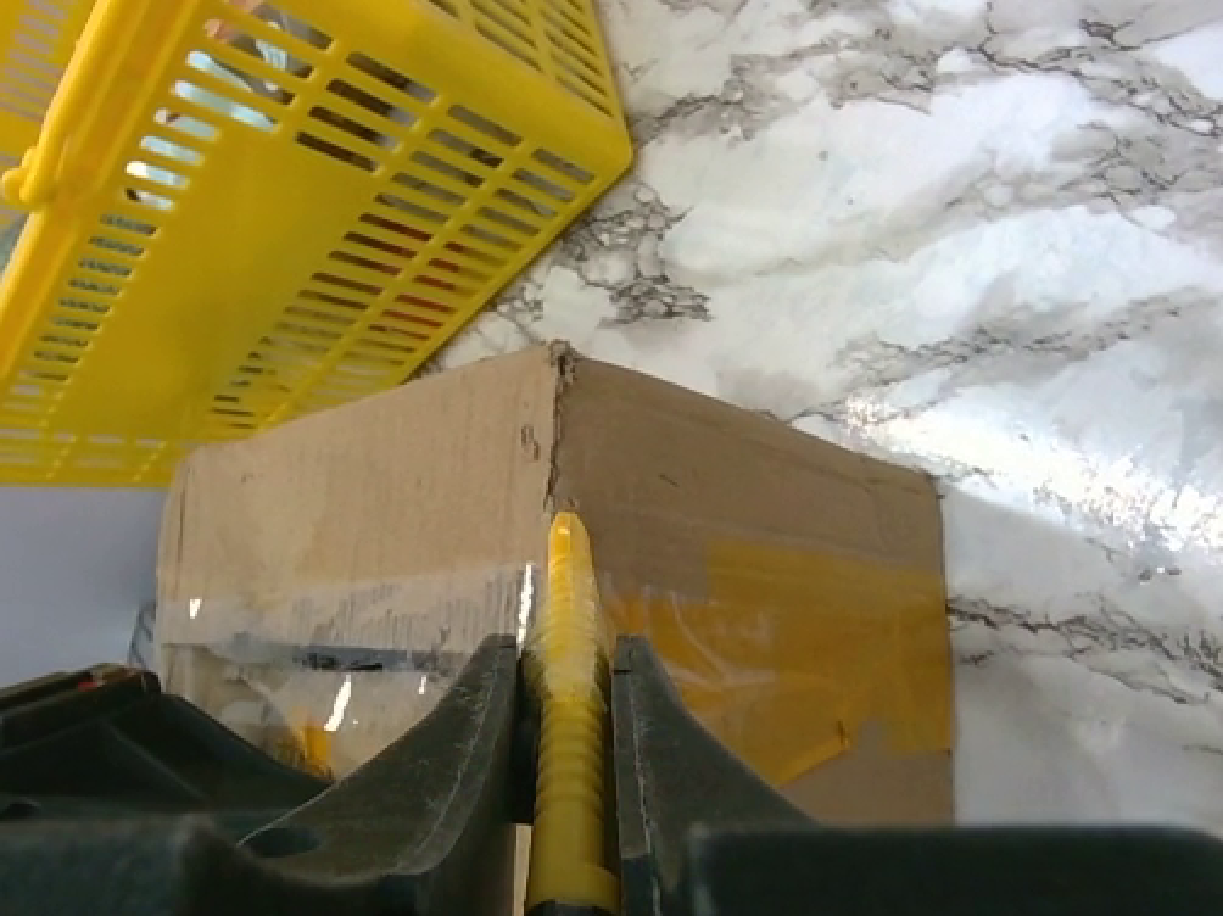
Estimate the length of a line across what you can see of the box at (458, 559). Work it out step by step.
True size ≈ 29.6 cm
Endpoints: (164, 530), (943, 608)
Size in the image = √((943 - 164)² + (608 - 530)²) = 783 px
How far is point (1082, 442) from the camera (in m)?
0.307
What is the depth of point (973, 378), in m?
0.337
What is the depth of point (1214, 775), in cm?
27.0
